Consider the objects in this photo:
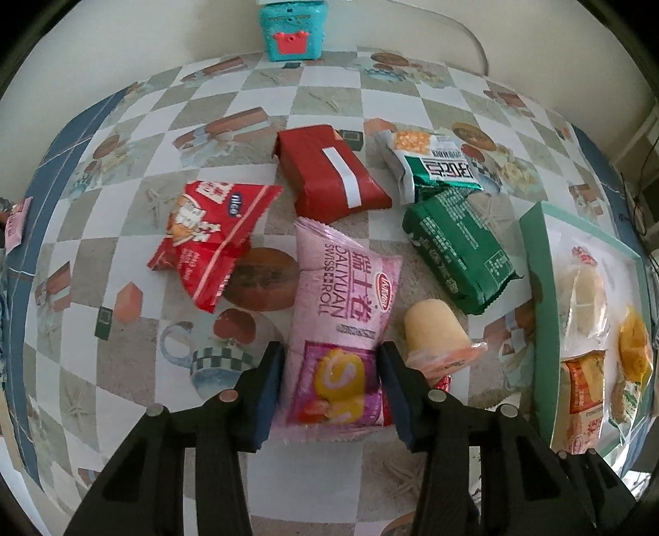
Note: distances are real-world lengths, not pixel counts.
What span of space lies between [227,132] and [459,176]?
0.197m

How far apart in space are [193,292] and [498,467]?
0.134m

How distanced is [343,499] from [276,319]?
4.74 inches

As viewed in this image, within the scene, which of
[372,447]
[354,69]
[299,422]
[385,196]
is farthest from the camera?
[354,69]

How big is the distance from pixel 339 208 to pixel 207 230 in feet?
0.255

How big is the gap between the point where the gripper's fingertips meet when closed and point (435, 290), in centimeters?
7.6

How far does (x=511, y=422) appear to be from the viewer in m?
0.056

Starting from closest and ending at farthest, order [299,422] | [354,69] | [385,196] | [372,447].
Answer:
1. [299,422]
2. [372,447]
3. [385,196]
4. [354,69]

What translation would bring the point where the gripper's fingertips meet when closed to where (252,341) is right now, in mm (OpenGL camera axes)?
(-43, 1, -8)

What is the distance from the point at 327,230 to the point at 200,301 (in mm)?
70

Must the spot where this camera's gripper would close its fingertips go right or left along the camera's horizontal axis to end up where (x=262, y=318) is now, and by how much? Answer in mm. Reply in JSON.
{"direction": "left", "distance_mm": 38}

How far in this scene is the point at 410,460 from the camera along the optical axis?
4.68 inches

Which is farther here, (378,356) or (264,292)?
(264,292)

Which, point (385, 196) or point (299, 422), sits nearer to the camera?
point (299, 422)

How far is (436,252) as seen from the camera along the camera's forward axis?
0.454ft

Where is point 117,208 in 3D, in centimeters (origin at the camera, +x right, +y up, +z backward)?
(-19.4, 6.9, -16.4)

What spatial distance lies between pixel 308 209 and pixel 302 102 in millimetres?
144

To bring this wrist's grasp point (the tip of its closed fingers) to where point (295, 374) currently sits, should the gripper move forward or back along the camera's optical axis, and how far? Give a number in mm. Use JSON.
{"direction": "back", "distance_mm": 28}

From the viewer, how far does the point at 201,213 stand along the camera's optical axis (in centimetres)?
11.7

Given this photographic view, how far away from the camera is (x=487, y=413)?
0.225 feet

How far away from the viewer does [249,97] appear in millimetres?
204

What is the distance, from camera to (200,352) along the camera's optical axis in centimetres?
13.5

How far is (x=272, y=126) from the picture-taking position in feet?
0.616

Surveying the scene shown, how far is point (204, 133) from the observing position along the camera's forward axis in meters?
0.187

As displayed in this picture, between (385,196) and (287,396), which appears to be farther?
(385,196)

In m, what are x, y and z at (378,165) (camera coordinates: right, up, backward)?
(0.038, 0.090, -0.176)

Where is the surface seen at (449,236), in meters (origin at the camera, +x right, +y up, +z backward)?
(0.071, 0.027, -0.133)
